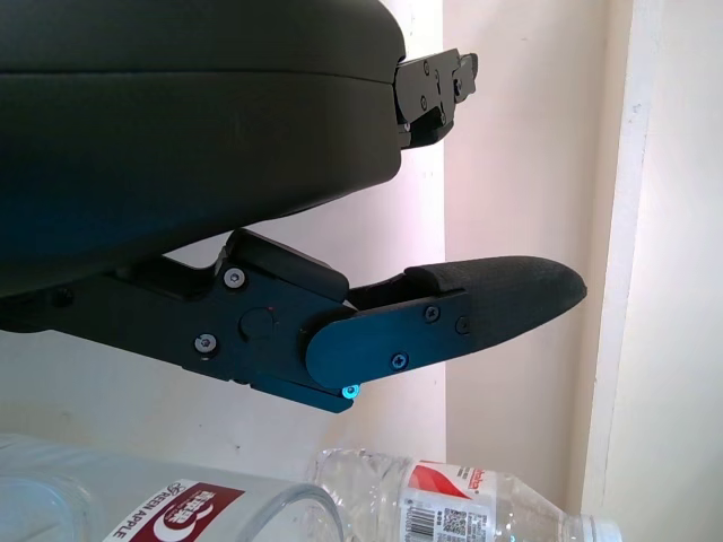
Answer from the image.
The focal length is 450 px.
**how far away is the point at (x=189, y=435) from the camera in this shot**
0.176 m

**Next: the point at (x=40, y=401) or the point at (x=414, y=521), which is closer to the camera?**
The point at (x=40, y=401)

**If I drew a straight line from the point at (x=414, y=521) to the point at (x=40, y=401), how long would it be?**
0.165 m

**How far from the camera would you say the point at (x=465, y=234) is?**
0.544 m

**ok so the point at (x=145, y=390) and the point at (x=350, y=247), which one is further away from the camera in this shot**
The point at (x=350, y=247)

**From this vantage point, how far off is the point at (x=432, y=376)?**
0.479 m

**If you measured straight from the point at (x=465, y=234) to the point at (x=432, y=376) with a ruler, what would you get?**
0.179 m

